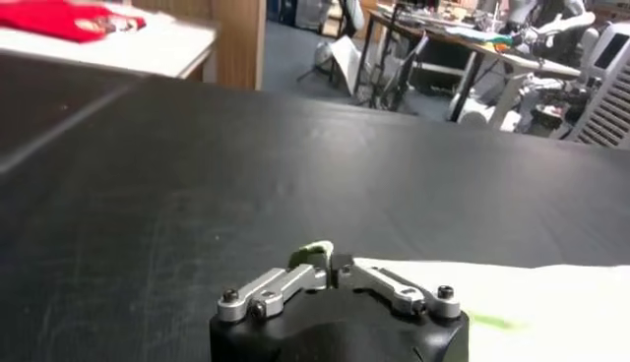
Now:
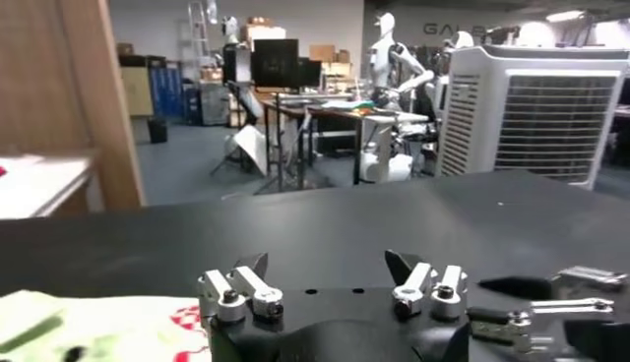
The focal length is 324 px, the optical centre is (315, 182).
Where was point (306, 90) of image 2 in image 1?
[418, 9]
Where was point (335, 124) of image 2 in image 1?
[442, 57]
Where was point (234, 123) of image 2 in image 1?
[328, 31]
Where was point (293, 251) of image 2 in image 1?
[483, 196]
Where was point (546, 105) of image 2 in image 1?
out of view
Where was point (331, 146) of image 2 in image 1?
[427, 80]
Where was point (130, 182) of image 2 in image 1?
[249, 66]
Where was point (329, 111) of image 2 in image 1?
[452, 39]
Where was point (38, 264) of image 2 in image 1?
[202, 130]
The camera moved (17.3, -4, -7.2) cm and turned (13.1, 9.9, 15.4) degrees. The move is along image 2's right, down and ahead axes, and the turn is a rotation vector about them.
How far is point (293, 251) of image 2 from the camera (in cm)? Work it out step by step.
Match in image 1: (483, 196)
Lens distortion: small
Corrected for the turn = (483, 196) rotated by (-13.1, -9.9, -15.4) degrees = (428, 231)
Disparity in x = 428 - 293 = 135 px
Pixels from centre = 428 - 315 = 113 px
Depth = (focal length * move right - pixels from centre * move ahead) / disparity = (324 * 17.3 - 113 * (-7.2)) / 135 = (5605.2 - (-813.6)) / 135 = 6418.8 / 135 = 47.5 cm
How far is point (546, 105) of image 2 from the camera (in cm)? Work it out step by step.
Match in image 1: out of view, so can't triangulate
Depth by eye ≈ 126.9 cm
